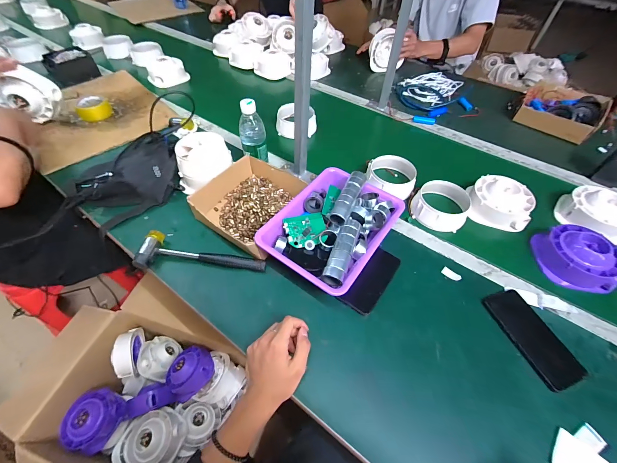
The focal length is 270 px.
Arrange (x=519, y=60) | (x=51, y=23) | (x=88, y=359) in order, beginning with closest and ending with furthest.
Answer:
(x=88, y=359) → (x=51, y=23) → (x=519, y=60)

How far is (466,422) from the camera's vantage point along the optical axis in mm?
398

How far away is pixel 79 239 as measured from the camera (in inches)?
33.61

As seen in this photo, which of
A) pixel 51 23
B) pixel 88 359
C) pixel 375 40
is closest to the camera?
pixel 88 359

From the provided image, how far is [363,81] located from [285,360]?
1124 millimetres

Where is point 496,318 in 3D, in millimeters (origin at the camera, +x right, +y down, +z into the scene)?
(337, 156, 492)

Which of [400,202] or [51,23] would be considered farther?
[51,23]

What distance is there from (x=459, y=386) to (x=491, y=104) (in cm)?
94.4

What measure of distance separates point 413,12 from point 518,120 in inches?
32.52

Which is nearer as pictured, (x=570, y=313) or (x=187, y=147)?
(x=570, y=313)

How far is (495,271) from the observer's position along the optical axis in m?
0.553

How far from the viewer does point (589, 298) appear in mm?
561

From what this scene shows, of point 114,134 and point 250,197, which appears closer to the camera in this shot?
point 250,197

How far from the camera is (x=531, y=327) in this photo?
0.477 metres

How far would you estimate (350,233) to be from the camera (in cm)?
51.1

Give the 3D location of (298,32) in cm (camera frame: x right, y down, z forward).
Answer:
(-1.7, -34.0, 46.8)

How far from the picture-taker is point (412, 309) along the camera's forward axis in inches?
19.86

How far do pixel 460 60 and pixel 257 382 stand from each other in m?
1.567

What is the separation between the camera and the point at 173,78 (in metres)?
1.004

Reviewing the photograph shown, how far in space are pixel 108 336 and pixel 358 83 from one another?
4.234 ft

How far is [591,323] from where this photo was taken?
481 millimetres

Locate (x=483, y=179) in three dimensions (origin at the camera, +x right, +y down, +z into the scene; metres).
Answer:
(0.439, -0.131, 0.686)

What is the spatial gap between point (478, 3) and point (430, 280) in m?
1.187
